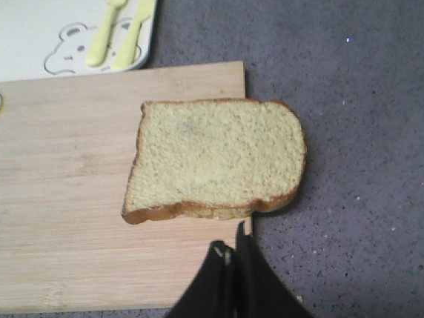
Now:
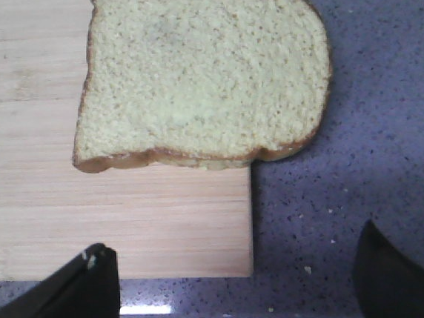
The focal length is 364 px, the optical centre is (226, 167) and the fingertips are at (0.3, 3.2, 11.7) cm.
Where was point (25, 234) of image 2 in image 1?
[79, 271]
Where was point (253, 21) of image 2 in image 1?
[251, 119]
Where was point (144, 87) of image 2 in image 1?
[175, 162]
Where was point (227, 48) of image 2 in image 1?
[233, 136]
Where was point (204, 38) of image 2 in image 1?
[218, 130]
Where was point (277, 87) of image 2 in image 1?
[268, 159]
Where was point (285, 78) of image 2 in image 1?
[273, 153]
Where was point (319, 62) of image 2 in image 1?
[297, 144]
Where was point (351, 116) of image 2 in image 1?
[326, 183]
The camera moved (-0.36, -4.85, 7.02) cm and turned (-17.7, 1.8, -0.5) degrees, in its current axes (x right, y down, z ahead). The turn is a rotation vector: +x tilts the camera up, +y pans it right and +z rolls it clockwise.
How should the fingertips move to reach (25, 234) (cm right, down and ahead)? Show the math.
In image 1: (79, 271)
Lens distortion: small
Corrected for the turn = (79, 271) rotated by (17.7, -1.8, 0.5) degrees = (71, 155)
Disparity in y = 155 − 234 = -79 px
Pixels from centre = 155 − 167 = -12 px
Depth = (focal length × move down − pixels from centre × move ahead) / disparity = (364 × (-4.85) − (-12) × 7.02) / (-79) = (-1765.4 − (-84.24)) / (-79) = -1681.16 / (-79) = 21.3 cm
Right of the camera = (x − centre x) × depth / focal length = (25 − 226) × 21.3 / 364 = -11.8 cm
Down from the camera = (y − centre y) × depth / focal length = (234 − 167) × 21.3 / 364 = 3.9 cm
Offset = (right, down, depth) − fingertips = (-11.8, 3.9, 21.3) − (0.3, 3.2, 11.7) = (-12.1, 0.7, 9.6) cm
Would closing now pinch that exact spot? no
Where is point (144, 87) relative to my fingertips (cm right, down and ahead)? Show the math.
In image 1: (175, 162)
Lens distortion: small
Corrected for the turn = (175, 162) rotated by (17.7, -1.8, 0.5) degrees = (161, 44)
Disparity in y = 44 − 87 = -43 px
Pixels from centre = 44 − 167 = -123 px
Depth = (focal length × move down − pixels from centre × move ahead) / disparity = (364 × (-4.85) − (-123) × 7.02) / (-43) = (-1765.4 − (-863.46)) / (-43) = -901.94 / (-43) = 21.0 cm
Right of the camera = (x − centre x) × depth / focal length = (144 − 226) × 21.0 / 364 = -4.7 cm
Down from the camera = (y − centre y) × depth / focal length = (87 − 167) × 21.0 / 364 = -4.6 cm
Offset = (right, down, depth) − fingertips = (-4.7, -4.6, 21.0) − (0.3, 3.2, 11.7) = (-5.0, -7.8, 9.3) cm
Would closing now pinch that exact spot? no
